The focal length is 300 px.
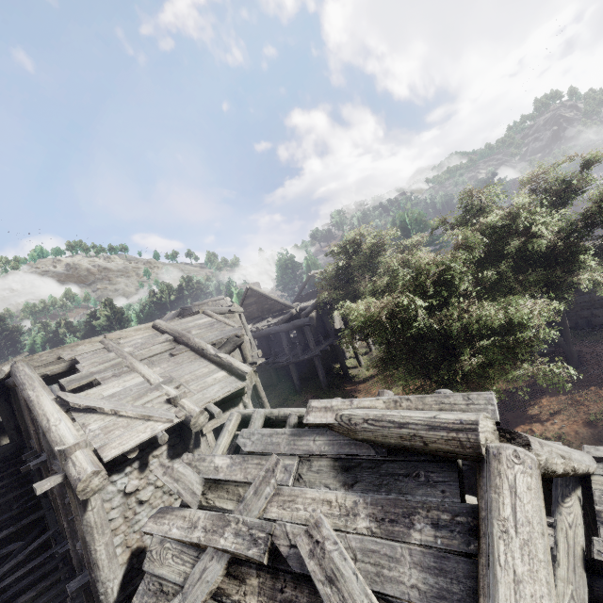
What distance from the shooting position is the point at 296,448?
4219 mm

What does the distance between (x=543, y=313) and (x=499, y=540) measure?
7.10 meters

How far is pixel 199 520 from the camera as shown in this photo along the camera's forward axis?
414 cm

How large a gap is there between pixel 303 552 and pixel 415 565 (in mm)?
1080

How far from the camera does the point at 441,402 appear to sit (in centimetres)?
363

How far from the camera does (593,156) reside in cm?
1091

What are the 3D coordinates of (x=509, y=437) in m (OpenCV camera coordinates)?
(2.04, 1.34, 2.96)

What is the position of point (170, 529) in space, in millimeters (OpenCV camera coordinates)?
(-1875, 3259, 4301)

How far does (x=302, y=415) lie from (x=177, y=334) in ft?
29.3

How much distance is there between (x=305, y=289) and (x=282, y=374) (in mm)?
29030

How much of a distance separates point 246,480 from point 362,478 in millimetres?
1747

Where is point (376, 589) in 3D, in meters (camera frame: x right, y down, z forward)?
(0.66, 2.52, 2.64)

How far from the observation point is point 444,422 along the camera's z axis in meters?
3.03

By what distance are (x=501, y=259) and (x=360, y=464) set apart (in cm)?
1101

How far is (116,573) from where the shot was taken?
658 cm

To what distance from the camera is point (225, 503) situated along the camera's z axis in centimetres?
420

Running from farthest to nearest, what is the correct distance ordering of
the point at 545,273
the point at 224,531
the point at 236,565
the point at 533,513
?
1. the point at 545,273
2. the point at 224,531
3. the point at 236,565
4. the point at 533,513

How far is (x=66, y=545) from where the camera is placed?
9344mm

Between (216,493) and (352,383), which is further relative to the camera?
(352,383)

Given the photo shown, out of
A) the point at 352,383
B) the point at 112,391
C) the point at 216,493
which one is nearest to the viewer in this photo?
the point at 216,493

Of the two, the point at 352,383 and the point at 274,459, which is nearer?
the point at 274,459

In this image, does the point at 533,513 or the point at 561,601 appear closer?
the point at 533,513

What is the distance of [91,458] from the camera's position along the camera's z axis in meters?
6.59
